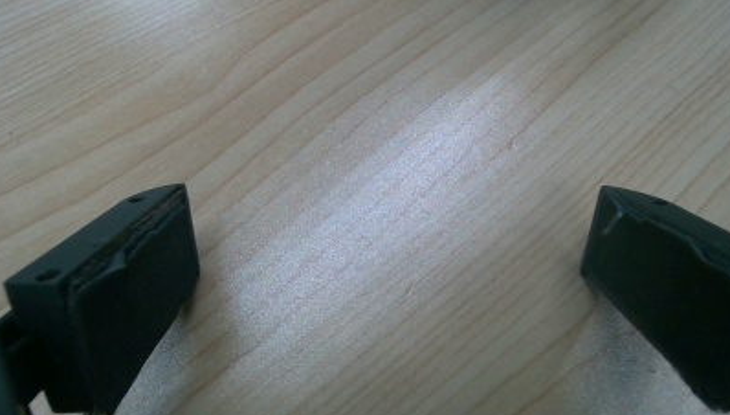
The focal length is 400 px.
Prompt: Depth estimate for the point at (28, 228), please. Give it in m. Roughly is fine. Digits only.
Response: 0.10

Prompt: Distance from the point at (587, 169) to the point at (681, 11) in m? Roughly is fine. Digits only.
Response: 0.07

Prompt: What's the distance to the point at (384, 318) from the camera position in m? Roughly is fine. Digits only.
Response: 0.09

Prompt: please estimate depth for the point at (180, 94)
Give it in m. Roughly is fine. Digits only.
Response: 0.12

